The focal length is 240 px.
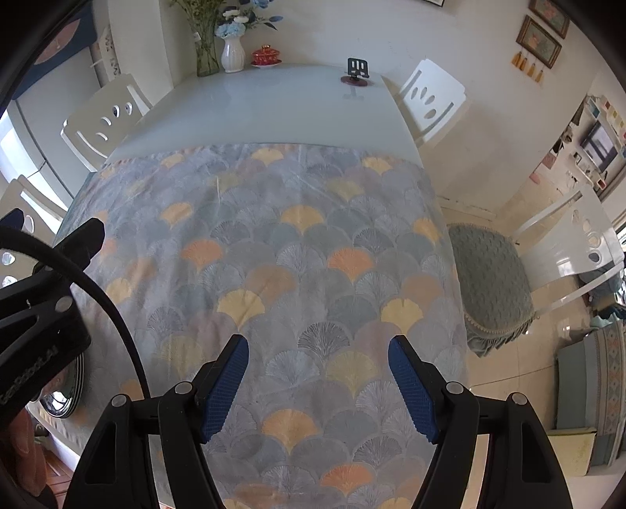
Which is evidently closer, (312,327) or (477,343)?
(312,327)

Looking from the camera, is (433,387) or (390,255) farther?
(390,255)

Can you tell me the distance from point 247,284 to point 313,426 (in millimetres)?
178

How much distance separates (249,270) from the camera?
286mm

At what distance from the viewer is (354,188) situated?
0.353 meters

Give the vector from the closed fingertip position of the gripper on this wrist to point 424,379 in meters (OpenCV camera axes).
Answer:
(0.040, 0.002, -0.051)

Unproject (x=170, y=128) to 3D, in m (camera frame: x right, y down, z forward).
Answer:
(-0.356, -0.365, 0.432)

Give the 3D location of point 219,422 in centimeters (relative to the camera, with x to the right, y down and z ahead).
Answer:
(-3.6, 5.4, 7.3)

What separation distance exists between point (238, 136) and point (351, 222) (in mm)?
305

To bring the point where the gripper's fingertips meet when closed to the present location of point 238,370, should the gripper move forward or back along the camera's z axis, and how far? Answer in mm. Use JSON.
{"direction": "back", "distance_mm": 29}

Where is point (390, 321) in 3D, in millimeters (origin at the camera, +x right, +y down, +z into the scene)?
(89, 53, 272)

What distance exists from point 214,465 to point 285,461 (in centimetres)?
8.1

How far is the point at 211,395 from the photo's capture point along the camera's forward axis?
71 mm

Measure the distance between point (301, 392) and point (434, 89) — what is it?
2.599 ft

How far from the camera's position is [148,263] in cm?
27.7

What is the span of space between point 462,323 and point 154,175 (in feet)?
1.843

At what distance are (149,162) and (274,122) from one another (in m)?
0.278

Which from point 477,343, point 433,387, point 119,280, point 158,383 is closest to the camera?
point 433,387

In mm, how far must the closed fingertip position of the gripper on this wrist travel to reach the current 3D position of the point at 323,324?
137

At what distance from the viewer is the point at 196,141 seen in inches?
15.84

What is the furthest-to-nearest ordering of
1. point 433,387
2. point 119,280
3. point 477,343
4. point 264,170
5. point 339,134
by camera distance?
point 477,343, point 339,134, point 264,170, point 119,280, point 433,387

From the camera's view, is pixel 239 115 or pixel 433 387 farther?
pixel 239 115

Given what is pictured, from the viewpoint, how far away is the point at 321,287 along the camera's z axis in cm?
28.4

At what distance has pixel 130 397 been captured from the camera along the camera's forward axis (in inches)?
7.98

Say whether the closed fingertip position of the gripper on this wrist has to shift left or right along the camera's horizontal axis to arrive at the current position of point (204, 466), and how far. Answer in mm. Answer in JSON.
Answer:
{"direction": "left", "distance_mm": 31}

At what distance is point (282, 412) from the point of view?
222 mm

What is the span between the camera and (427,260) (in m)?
0.310
